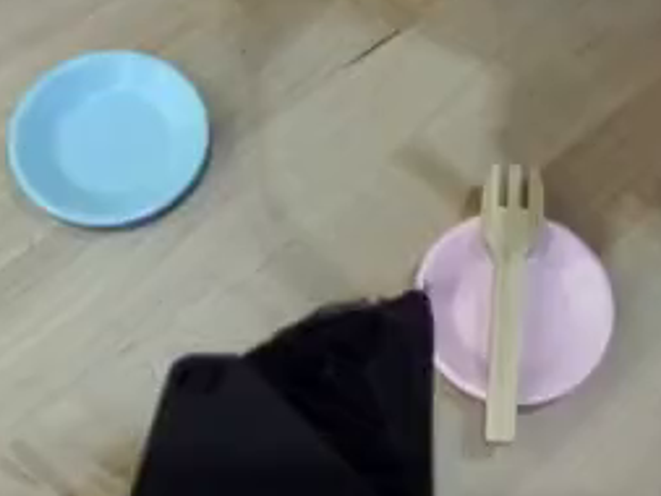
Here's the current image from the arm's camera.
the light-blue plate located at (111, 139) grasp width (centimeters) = 8
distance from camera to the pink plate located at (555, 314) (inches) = 15
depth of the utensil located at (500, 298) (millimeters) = 376
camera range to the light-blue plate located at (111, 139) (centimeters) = 39
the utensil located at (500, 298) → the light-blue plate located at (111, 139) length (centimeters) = 17
